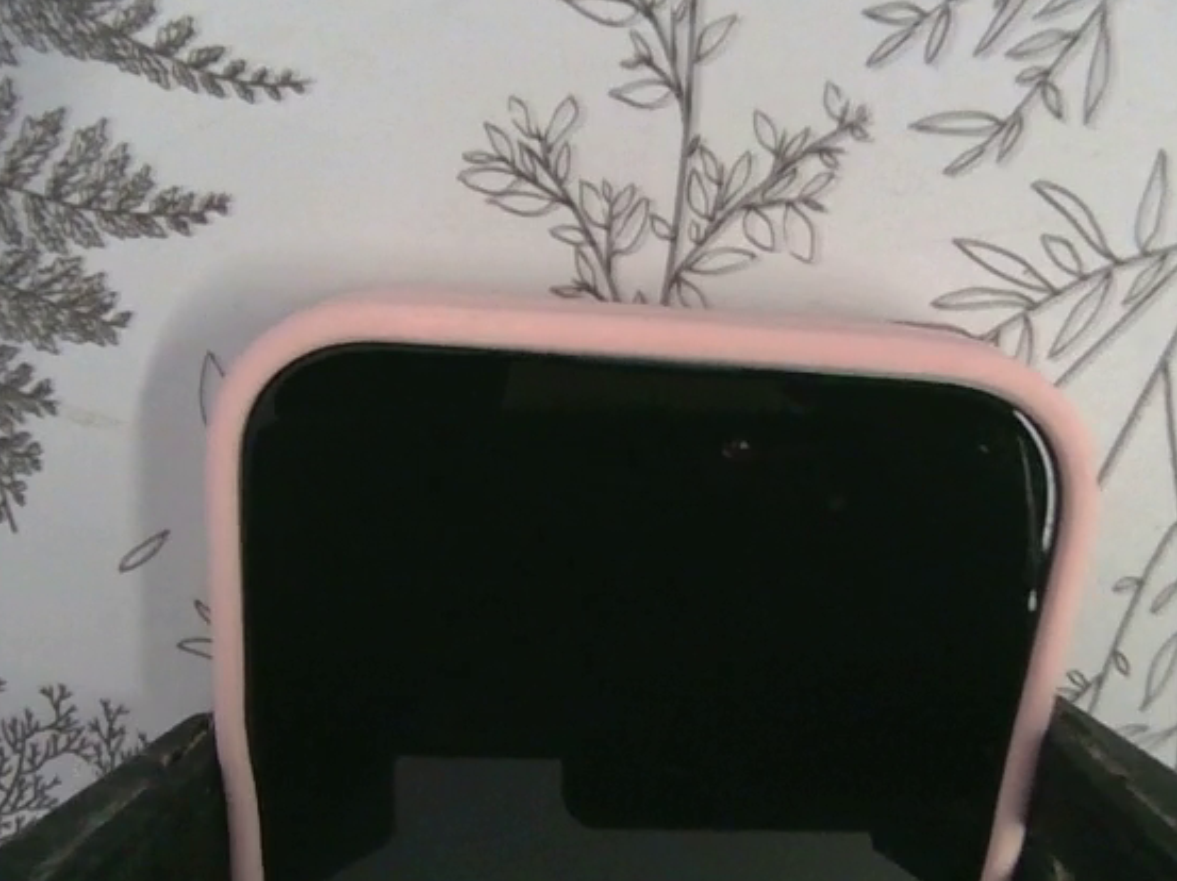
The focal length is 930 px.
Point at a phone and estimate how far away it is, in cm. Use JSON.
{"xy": [645, 552], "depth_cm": 8.2}
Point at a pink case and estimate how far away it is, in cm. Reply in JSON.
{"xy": [407, 318], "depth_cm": 7.7}
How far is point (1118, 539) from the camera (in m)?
0.091
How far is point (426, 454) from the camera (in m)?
0.079
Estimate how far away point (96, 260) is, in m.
0.084
